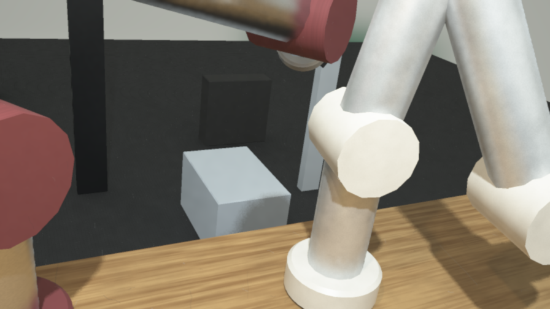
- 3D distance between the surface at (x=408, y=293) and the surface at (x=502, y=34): 29 cm.
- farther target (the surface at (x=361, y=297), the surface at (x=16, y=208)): The surface at (x=361, y=297).
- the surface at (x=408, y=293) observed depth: 55 cm.
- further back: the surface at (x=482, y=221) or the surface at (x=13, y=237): The surface at (x=482, y=221).
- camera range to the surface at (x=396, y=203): 249 cm.
